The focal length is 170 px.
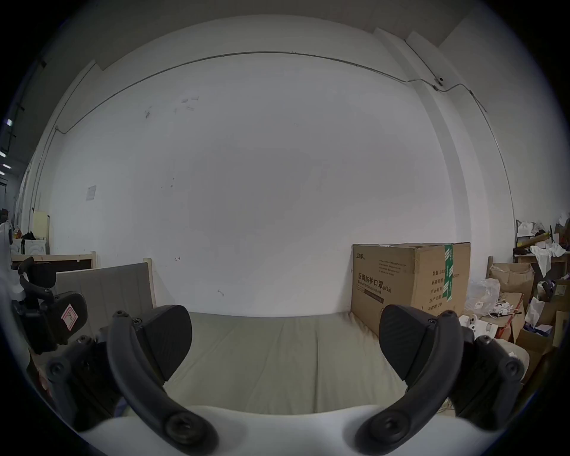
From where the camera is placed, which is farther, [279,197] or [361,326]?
[279,197]

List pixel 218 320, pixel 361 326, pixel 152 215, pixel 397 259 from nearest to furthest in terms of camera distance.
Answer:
pixel 397 259, pixel 361 326, pixel 218 320, pixel 152 215

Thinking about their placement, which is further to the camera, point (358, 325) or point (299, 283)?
point (299, 283)

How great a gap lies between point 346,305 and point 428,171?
1.499 m

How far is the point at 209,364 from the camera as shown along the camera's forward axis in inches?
19.81

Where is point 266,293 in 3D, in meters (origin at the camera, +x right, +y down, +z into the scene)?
(-0.124, 0.440, 1.074)

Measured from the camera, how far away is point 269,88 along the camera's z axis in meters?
1.182

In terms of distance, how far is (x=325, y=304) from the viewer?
3.598 ft

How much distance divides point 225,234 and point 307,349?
845 mm

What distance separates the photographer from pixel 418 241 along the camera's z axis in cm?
117.0

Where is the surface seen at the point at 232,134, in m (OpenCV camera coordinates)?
(-0.407, -0.719, 1.133)

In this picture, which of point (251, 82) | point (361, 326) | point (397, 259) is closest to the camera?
point (397, 259)

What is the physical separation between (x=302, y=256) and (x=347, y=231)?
36.6cm

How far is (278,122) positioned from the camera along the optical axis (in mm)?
1161

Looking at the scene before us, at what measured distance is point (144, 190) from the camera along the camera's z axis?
1054 millimetres

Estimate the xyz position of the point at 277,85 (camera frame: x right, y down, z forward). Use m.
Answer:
(-0.069, -1.316, 1.189)

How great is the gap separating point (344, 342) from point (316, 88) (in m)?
1.949

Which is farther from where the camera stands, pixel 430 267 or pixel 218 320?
pixel 218 320

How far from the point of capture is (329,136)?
1177 mm

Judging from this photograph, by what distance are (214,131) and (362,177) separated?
1.220 metres

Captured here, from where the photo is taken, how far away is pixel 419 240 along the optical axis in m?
1.172

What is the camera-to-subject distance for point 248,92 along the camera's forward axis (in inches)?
46.03

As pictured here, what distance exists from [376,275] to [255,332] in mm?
745
